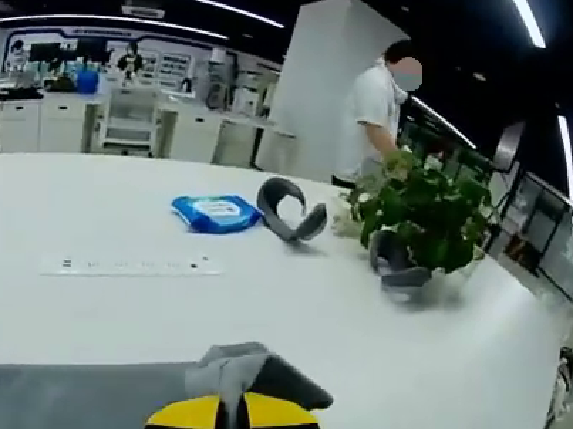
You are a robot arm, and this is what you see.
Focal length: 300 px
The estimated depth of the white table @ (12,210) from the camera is 39.6 cm.
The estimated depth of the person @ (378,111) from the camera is 141.2 cm.
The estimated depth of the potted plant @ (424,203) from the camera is 62.2 cm.
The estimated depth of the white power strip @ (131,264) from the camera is 40.1 cm.
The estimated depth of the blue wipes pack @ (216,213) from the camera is 60.2 cm.
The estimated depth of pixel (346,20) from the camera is 291.8 cm.
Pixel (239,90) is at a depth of 349.1 cm.
